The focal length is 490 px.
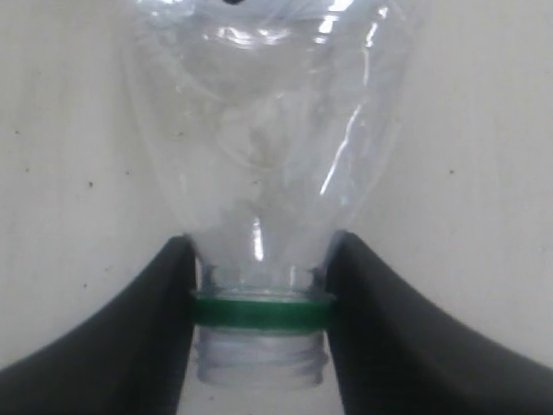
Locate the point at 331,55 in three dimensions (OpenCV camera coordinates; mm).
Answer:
(17, -46, 148)

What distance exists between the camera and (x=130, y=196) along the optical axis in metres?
0.15

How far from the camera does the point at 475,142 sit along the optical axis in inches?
5.81

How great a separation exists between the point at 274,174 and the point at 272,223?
1.7cm

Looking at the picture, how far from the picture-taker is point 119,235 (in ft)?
0.47

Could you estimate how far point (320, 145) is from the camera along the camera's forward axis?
145 millimetres

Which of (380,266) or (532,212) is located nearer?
(380,266)

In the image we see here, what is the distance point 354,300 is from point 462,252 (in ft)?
0.20

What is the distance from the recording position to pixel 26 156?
0.14 m

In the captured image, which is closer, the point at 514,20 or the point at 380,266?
the point at 380,266

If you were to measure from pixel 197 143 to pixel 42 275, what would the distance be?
0.06m

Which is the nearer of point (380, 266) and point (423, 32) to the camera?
point (380, 266)

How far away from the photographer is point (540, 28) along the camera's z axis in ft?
0.49

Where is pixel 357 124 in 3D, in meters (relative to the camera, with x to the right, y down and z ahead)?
(0.025, -0.025, 0.148)

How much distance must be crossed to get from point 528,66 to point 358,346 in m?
0.10

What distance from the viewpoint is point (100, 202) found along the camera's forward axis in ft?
0.48

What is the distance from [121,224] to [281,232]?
0.05 metres

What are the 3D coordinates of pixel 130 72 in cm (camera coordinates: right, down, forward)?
(-4.5, -4.2, 15.0)

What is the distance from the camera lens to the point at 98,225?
144 millimetres

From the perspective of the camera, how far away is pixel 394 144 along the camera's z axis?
0.485 ft

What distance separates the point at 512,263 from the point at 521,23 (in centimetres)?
7.3
